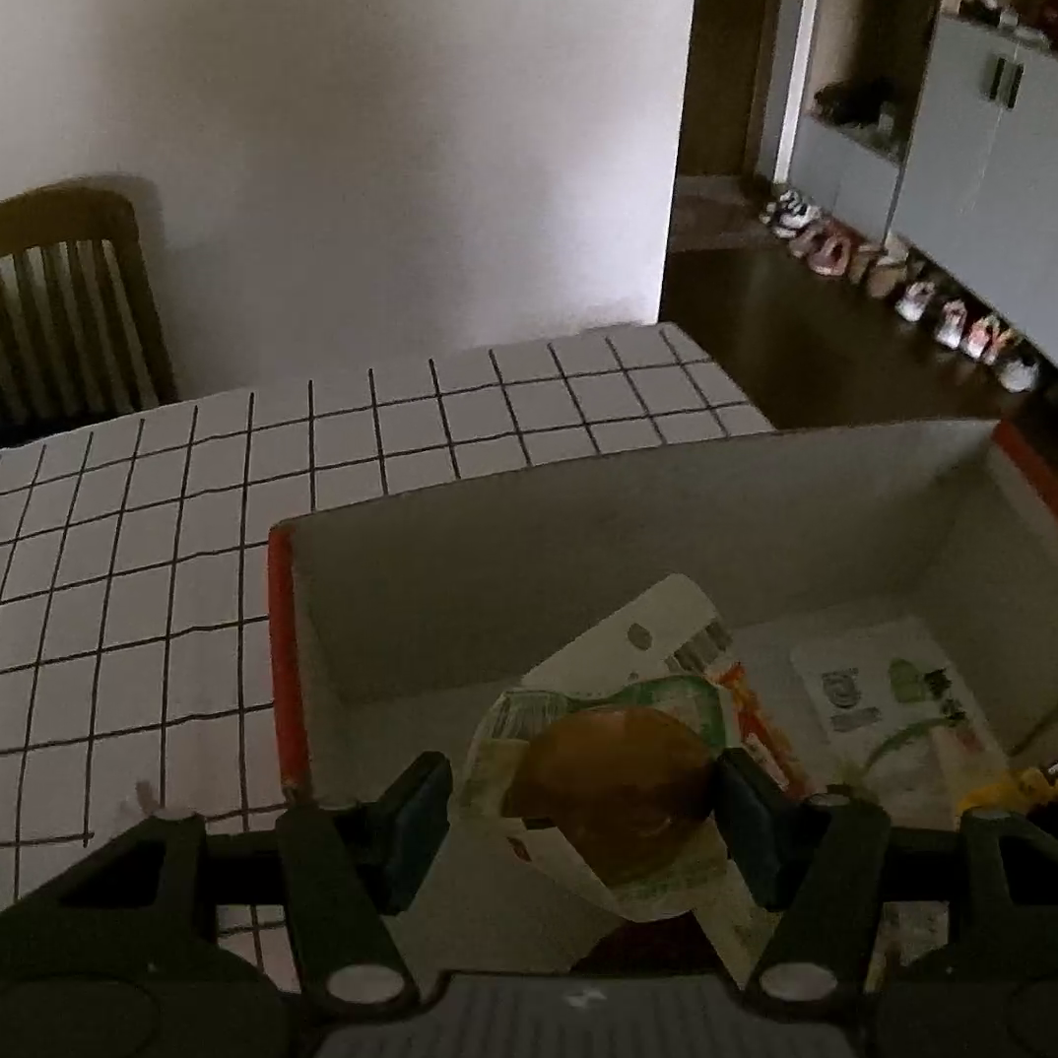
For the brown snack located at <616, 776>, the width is 36 millimeters.
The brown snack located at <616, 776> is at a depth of 137 millimeters.
